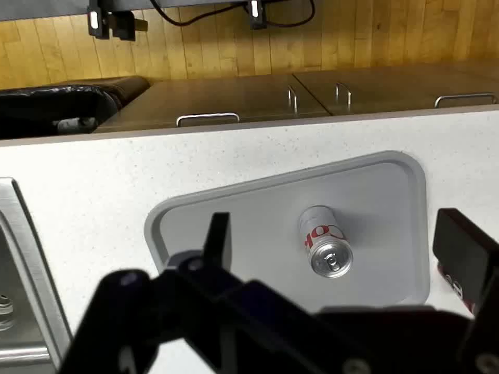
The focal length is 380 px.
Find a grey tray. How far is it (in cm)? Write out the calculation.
Location: (383, 197)
Edge pixels: (147, 245), (427, 226)
Apparent size = sqrt((427 - 147)^2 + (245 - 226)^2) = 281 px
Real size ≈ 42.0 cm
Depth = focal length * real size / apparent size = 380 * 42.0 / 281 = 56.8 cm
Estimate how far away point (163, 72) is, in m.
1.313
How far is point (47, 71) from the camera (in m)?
1.294
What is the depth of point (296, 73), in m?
1.235
